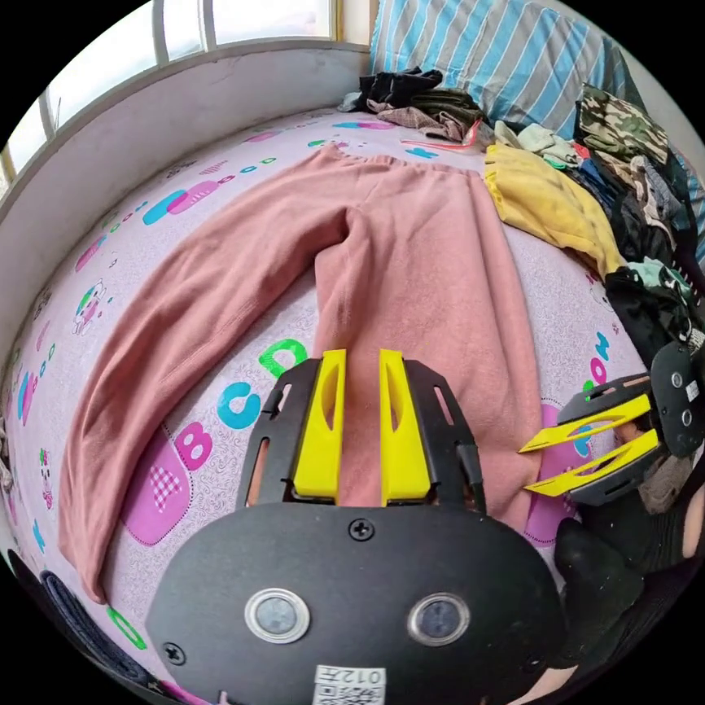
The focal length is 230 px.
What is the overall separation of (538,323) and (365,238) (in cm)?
24.7

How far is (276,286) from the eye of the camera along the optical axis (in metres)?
0.235

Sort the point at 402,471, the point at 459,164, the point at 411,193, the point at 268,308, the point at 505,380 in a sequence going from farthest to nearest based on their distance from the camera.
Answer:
the point at 459,164, the point at 411,193, the point at 268,308, the point at 505,380, the point at 402,471

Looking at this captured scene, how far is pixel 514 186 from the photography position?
0.314m

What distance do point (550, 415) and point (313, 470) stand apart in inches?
10.25

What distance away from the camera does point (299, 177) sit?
338 mm

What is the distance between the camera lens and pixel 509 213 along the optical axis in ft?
1.060

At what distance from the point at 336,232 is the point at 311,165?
28.4cm

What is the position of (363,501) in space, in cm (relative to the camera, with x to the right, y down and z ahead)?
(0.9, 11.7, 15.6)

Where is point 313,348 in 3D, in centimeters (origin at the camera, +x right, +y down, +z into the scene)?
(-3.7, -0.4, 21.3)

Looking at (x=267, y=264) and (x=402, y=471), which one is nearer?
(x=402, y=471)

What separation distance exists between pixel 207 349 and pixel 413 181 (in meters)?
0.431

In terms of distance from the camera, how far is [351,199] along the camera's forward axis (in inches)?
12.11

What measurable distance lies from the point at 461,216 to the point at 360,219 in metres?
0.180

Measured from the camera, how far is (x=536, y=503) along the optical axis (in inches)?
5.86

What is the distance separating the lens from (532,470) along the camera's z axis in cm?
16.0

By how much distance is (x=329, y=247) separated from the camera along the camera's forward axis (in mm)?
264

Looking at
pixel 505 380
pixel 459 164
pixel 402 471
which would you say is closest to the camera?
pixel 402 471

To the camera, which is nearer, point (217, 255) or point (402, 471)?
point (402, 471)

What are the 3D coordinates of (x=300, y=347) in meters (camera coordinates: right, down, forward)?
(-0.051, -0.005, 0.222)

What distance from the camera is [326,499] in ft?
0.201

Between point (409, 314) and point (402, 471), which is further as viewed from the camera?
point (409, 314)

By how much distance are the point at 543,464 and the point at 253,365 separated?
12.33 inches
